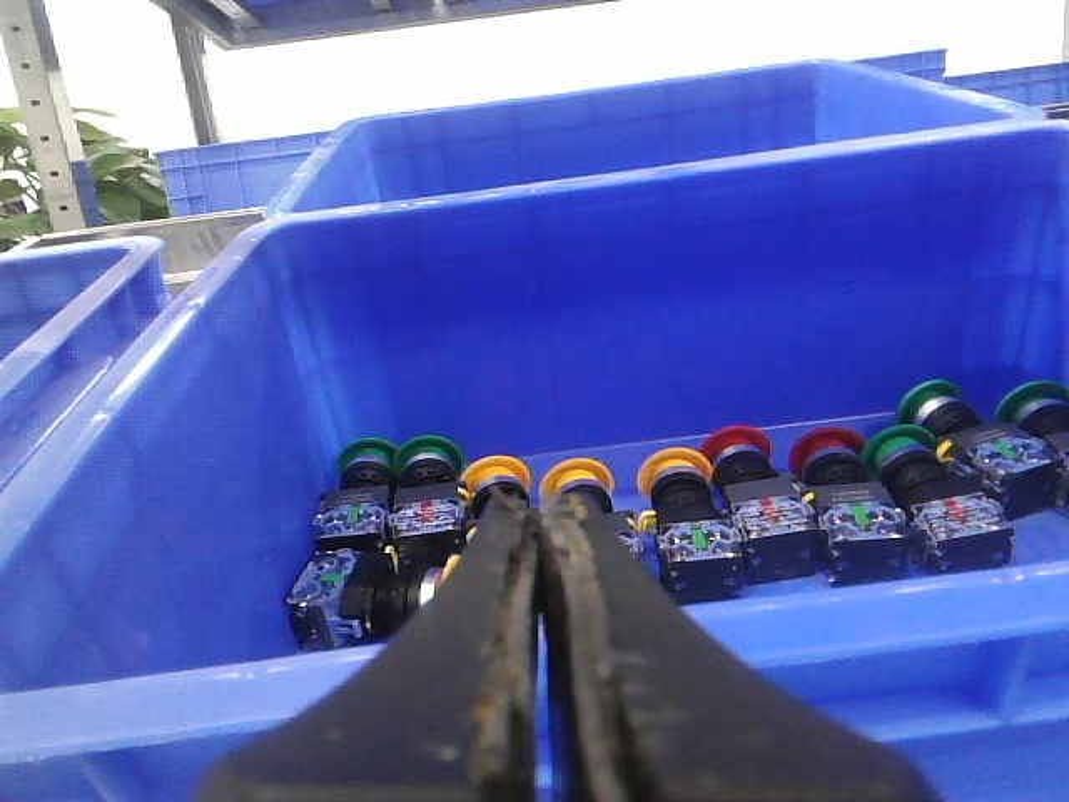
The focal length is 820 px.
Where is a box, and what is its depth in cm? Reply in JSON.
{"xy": [97, 309], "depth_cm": 33.9}
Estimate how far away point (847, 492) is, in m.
0.383
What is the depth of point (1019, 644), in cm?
16.8
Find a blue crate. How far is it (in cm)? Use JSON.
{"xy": [443, 151], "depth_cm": 72.7}
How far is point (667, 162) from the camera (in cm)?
74.1
